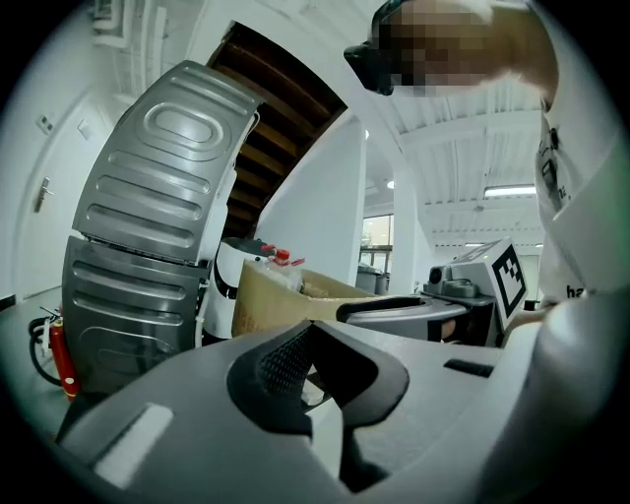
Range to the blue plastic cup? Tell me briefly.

This image doesn't seem to have a blue plastic cup in it.

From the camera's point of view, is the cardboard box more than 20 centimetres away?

Yep.

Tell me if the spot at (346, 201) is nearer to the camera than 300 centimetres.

Yep.

